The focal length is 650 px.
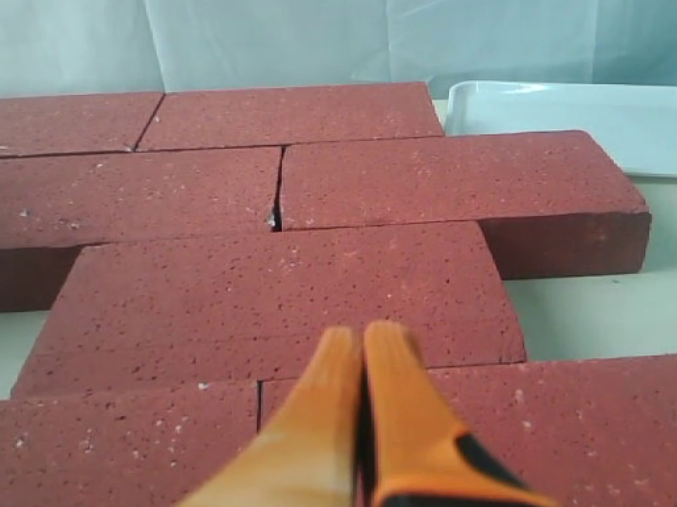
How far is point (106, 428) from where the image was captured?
284mm

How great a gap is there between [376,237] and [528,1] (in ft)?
1.356

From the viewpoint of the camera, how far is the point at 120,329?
0.334 metres

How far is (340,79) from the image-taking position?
0.718 m

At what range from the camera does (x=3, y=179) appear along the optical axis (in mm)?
471

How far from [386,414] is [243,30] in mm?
666

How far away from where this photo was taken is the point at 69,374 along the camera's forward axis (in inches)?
12.28

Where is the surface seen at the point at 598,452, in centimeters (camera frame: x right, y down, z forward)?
(10.3, 7.9, 26.2)

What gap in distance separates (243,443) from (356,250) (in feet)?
0.453

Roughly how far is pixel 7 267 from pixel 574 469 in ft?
1.110

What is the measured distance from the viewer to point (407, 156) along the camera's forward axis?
471 millimetres

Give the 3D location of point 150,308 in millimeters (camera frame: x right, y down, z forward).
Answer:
(-97, 28, 346)

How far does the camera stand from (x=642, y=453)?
0.854 feet

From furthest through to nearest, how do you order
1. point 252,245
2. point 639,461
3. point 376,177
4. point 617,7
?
point 617,7
point 376,177
point 252,245
point 639,461

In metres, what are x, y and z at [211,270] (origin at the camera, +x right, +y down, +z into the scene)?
(-0.071, 0.009, 0.369)

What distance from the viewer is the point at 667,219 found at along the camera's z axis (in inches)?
18.75

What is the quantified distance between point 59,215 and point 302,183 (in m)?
0.156

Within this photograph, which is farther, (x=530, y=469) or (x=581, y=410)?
(x=581, y=410)

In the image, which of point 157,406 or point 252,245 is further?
point 252,245

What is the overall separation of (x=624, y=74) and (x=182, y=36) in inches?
19.21

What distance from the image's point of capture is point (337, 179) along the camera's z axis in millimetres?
449

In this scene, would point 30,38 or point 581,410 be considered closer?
point 581,410

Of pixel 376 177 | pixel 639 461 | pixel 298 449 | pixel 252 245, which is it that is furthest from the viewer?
pixel 376 177
